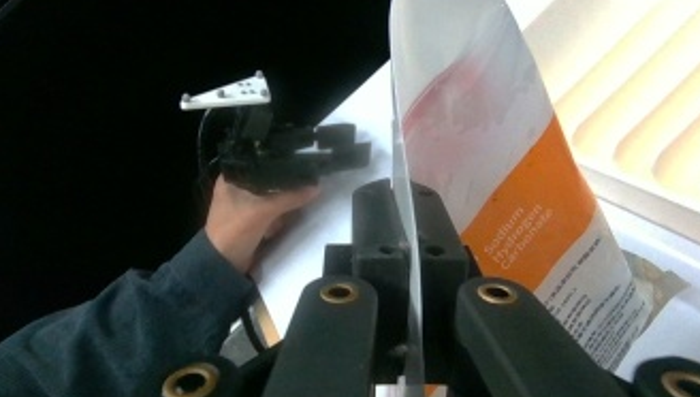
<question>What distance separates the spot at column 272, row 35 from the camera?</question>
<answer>roughly 101.1cm</answer>
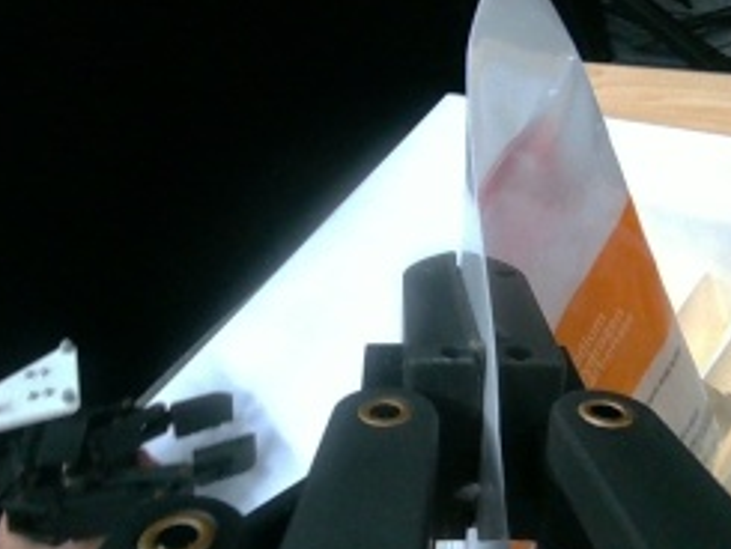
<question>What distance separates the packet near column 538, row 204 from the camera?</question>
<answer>roughly 12.8cm</answer>
